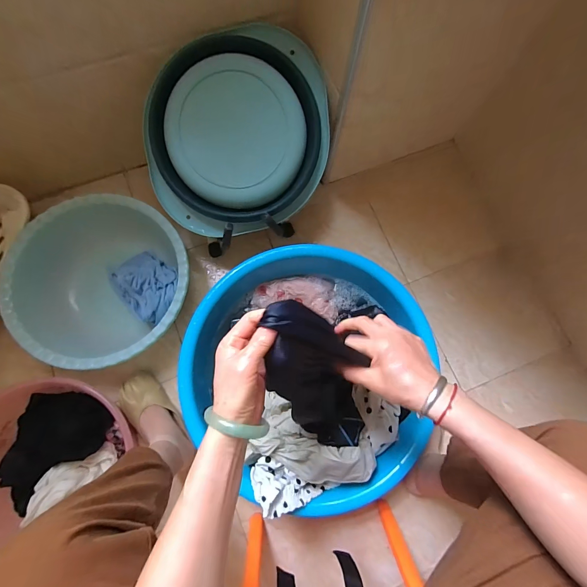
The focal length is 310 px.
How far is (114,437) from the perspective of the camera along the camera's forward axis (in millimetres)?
649

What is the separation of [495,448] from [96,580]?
381 mm

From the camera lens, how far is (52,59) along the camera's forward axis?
58.2 cm

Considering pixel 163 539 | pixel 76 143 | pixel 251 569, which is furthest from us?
pixel 76 143

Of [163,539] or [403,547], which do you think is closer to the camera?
[163,539]

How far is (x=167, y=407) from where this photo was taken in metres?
0.67

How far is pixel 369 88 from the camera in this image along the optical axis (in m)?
0.59

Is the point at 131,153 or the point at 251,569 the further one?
the point at 131,153

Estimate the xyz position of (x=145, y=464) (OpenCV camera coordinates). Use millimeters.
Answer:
(-224, 258, 462)

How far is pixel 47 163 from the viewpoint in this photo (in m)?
0.76

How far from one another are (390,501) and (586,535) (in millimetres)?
537

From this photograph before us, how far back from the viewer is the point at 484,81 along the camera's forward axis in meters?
0.66

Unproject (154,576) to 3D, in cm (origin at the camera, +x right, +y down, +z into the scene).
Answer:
(-11.5, 23.4, 25.3)

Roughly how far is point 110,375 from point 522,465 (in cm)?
80.4

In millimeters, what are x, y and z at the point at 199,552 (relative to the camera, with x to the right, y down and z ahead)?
(-80, 221, 260)

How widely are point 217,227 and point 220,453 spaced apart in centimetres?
49.5

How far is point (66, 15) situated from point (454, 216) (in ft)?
3.07

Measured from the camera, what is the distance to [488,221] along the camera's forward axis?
0.83 m

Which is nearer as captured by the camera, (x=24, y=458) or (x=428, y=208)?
(x=24, y=458)

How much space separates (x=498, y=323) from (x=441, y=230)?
0.934ft

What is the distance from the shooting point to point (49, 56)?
1.892ft

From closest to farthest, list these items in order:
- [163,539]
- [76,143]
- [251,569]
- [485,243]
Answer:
[163,539]
[251,569]
[76,143]
[485,243]

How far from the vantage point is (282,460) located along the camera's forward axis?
0.55m
